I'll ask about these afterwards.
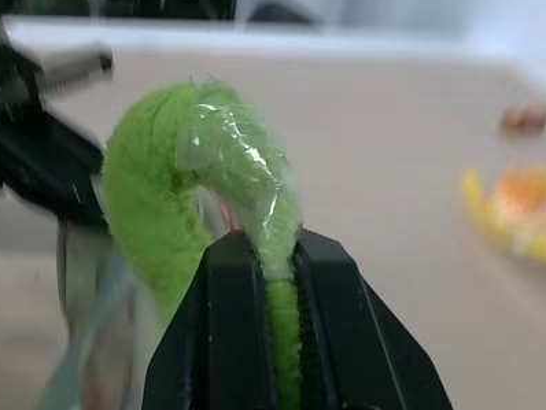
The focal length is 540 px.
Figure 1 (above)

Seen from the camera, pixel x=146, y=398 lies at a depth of 2.4 inches.
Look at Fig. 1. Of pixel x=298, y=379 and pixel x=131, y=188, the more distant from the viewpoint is pixel x=131, y=188.
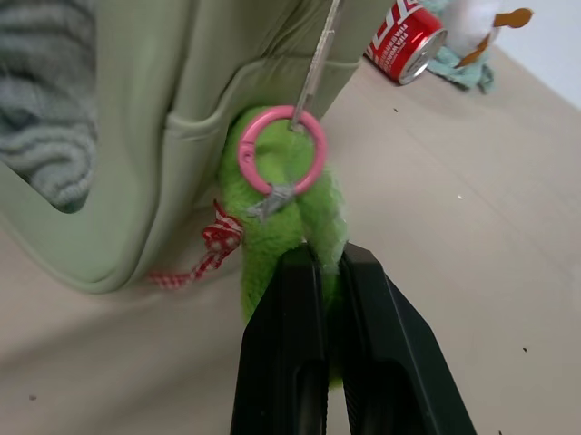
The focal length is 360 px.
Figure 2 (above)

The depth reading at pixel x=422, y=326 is 2.6 inches.
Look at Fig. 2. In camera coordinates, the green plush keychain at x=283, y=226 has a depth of 3.4 inches.
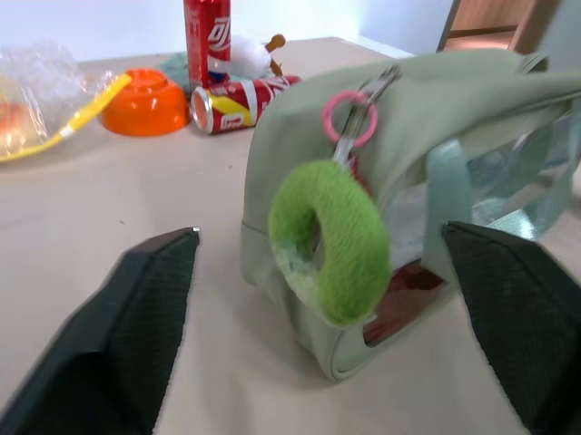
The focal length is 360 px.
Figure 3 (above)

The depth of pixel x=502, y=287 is 2.9 inches.
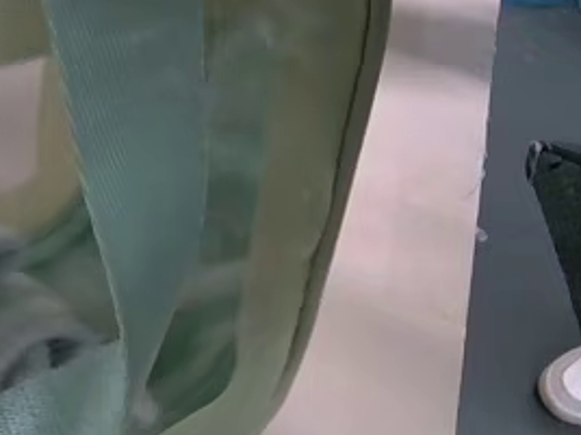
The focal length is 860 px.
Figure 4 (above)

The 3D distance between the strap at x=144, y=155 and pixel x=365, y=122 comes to 2.1 inches.
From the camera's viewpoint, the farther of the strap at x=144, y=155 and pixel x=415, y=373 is pixel x=415, y=373.
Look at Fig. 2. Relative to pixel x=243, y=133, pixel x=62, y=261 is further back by 1.4 inches.
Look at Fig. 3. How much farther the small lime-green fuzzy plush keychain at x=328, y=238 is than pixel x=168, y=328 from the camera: 1.7 inches.
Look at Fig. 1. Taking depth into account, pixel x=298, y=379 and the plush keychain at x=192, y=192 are 1.9 inches apart.
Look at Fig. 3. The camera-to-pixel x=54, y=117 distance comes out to 13.0 inches.
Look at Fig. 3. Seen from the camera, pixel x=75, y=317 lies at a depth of 2.4 inches.
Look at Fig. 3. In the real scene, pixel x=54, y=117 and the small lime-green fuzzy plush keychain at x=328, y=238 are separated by 13.1 inches, point to point.
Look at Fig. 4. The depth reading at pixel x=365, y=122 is 6.8 inches.
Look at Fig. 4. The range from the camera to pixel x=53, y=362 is 8.4 inches.
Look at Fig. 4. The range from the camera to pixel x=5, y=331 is 8.7 inches.
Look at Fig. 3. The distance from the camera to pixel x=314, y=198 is 4.9 inches.
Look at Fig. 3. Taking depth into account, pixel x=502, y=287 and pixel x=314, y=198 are 2.6 inches apart.
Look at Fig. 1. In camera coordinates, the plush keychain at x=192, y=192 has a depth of 4.3 inches.
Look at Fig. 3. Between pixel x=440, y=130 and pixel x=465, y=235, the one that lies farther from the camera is pixel x=440, y=130.
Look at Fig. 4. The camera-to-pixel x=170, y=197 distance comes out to 5.8 inches.
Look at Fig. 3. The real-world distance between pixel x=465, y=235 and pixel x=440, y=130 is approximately 2.8 inches.
